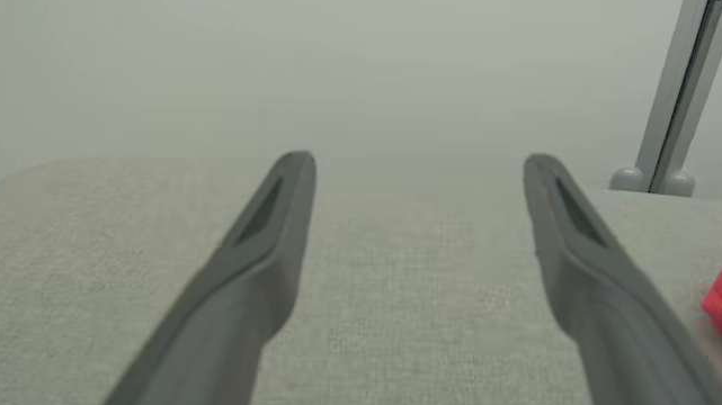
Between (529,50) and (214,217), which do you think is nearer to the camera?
(214,217)

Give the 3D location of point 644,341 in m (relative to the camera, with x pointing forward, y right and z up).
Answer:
(0.066, 0.035, -0.017)

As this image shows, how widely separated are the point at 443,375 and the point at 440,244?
0.347 ft

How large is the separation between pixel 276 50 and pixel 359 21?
4.65 inches

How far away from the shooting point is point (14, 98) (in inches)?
32.80

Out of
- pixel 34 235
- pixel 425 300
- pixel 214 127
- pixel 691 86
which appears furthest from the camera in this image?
pixel 214 127

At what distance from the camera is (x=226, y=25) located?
714 mm

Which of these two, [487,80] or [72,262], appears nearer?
[72,262]

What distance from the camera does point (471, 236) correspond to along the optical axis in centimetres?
37.5

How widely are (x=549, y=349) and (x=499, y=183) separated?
7.08 inches

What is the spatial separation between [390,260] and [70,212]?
234mm

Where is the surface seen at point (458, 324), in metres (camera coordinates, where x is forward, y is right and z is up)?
(0.304, 0.053, -0.066)

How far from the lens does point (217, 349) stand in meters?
0.071

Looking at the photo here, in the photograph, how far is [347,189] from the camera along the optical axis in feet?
1.418

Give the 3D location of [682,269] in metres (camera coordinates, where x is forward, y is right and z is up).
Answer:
(0.337, 0.205, -0.044)

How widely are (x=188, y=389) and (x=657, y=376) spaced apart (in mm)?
53

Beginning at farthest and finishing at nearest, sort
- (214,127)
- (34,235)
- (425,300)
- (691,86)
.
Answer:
(214,127)
(691,86)
(34,235)
(425,300)

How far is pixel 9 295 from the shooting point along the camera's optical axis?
34.1 cm

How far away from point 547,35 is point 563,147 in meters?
0.160

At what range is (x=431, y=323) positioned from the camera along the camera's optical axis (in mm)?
306

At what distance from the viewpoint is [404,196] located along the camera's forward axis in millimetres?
423

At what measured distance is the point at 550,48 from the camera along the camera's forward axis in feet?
2.136

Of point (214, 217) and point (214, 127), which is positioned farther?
point (214, 127)
